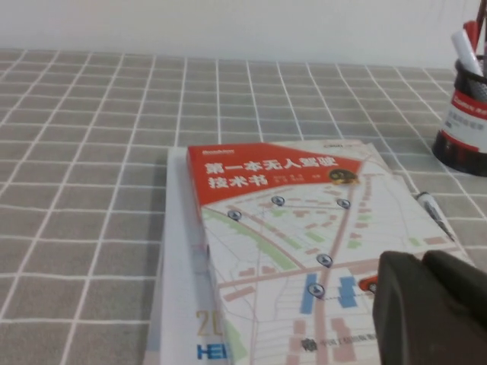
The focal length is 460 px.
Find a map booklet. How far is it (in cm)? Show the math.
Pixel: (300, 217)
Endpoints: (207, 258), (460, 247)
Span in the image = √((460 − 207)² + (258 − 247)²) = 253 px
True span ≈ 17.7 cm
Distance = focal length × true span ÷ span in the image = 460 × 17.7 ÷ 253 = 32.2 cm
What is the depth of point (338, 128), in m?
0.561
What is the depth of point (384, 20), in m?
0.727
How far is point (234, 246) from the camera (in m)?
0.318
